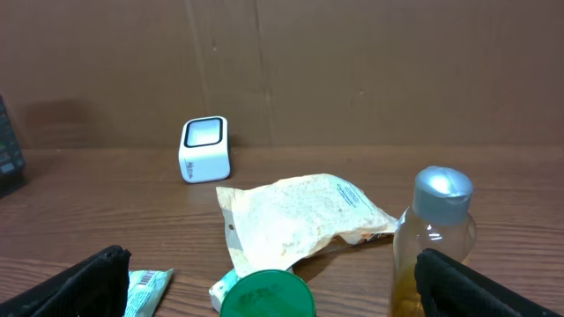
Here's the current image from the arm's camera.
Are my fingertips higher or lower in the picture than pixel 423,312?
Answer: The fingertips are higher in the picture.
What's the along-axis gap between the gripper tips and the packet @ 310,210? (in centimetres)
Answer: Estimated 21.9 cm.
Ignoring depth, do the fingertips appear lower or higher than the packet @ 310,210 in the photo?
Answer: In the photo, the fingertips appear lower than the packet @ 310,210.
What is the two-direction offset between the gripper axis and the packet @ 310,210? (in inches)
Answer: Go 1.4 in to the right and 5.2 in down.
